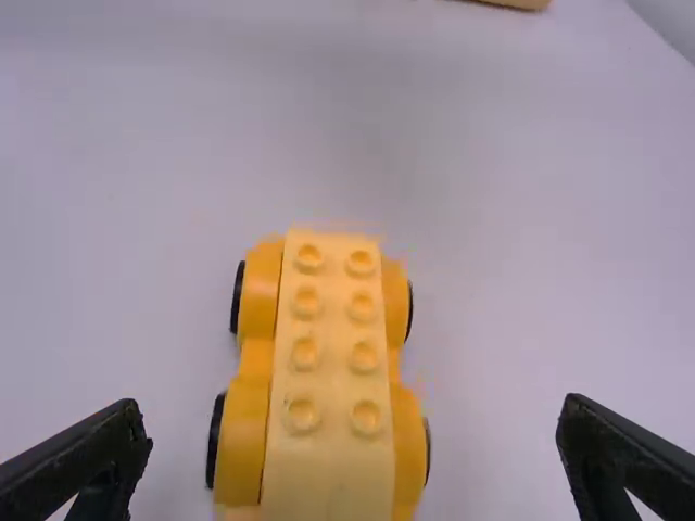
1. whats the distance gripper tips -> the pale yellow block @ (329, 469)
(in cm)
Distance is 1.8 centimetres.
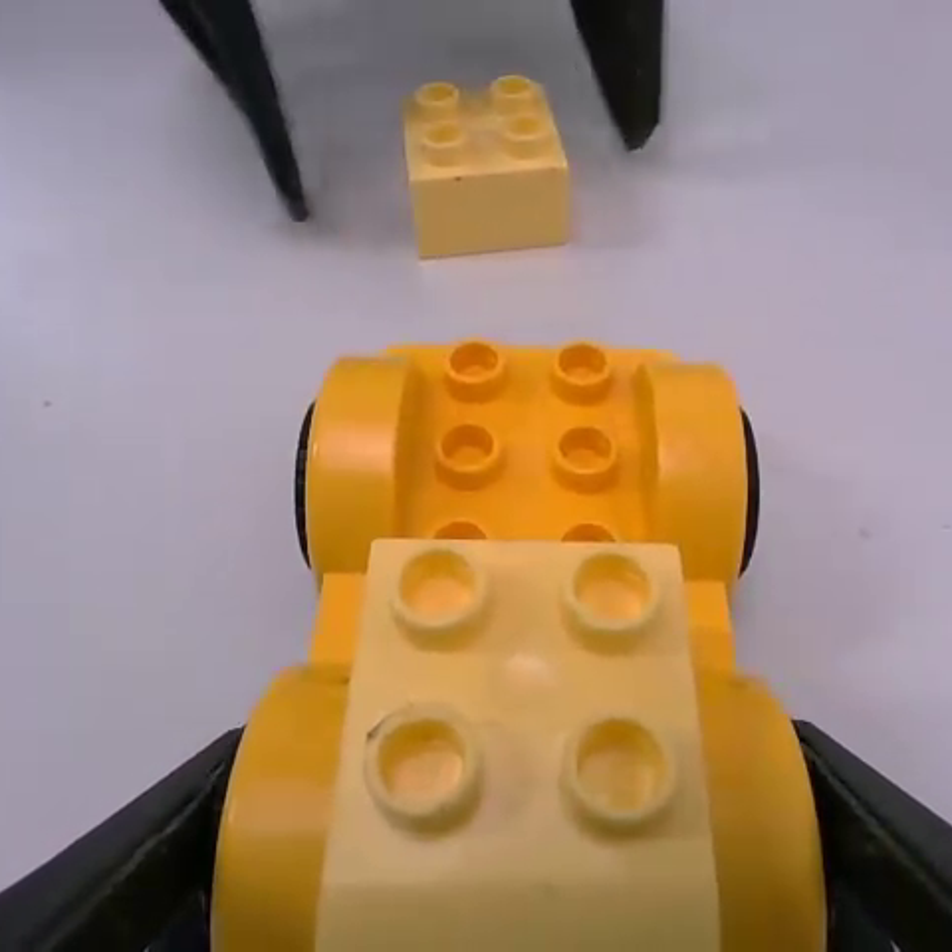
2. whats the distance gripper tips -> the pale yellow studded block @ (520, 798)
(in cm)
Distance is 3.2 centimetres.
